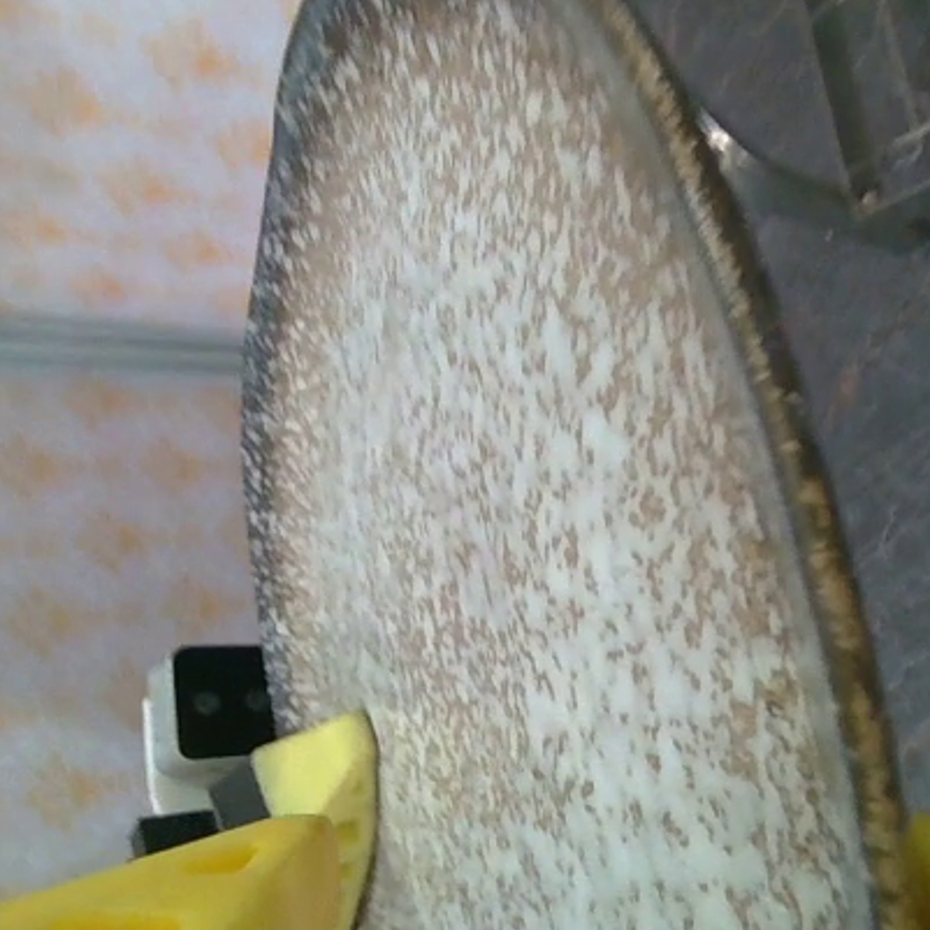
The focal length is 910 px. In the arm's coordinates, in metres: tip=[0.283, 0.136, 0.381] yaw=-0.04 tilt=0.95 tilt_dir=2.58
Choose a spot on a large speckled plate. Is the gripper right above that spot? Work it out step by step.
Large speckled plate: at (546, 522)
Going straight down, the gripper lands at: (702, 821)
Gap right in the picture ≈ -0.040 m
Gap up in the picture ≈ 0.032 m
Picture right, in the arm's axes = (cos(yaw), sin(yaw)) = (cos(-0.04), sin(-0.04)) = (0.999, -0.040)
Picture up, in the arm's axes = (-sin(yaw), cos(yaw)) = (0.040, 0.999)
Move = gap right · picture right + gap up · picture up = -0.040 · (0.999, -0.040) + 0.032 · (0.040, 0.999) = (-0.039, 0.034) m
Target = tip + move = (0.283, 0.136) + (-0.039, 0.034) = (0.244, 0.170) m
Distance to move = √((-0.039)² + 0.034²) = 0.052 m
Lined up (within 0.02 m)? 0.052 ≥ 0.02, so no
